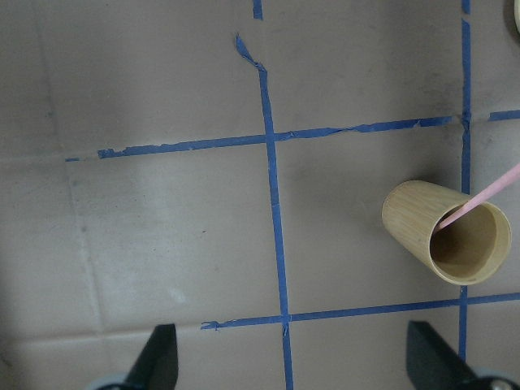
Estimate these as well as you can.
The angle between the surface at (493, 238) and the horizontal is 79°.
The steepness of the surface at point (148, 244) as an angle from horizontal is 0°.
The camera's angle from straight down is 11°.
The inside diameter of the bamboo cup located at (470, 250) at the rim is 8 centimeters.
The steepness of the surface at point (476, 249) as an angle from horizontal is 85°.
